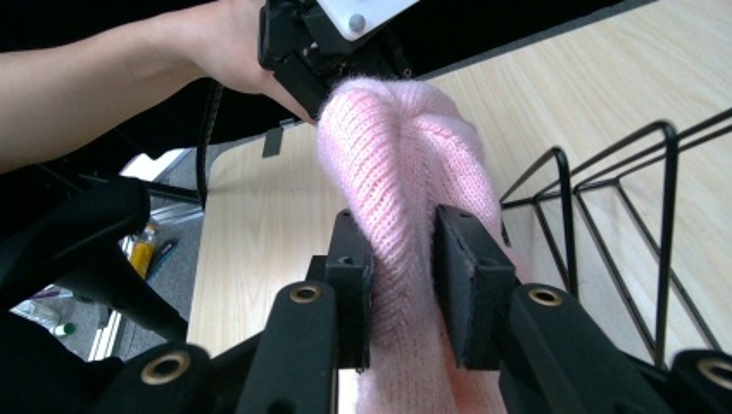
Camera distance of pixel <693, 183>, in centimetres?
28.2
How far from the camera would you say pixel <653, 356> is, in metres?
0.232
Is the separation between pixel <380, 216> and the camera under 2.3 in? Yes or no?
no
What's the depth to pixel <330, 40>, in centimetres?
17.6
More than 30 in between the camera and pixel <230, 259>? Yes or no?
no
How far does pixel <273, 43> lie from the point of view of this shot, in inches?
7.5
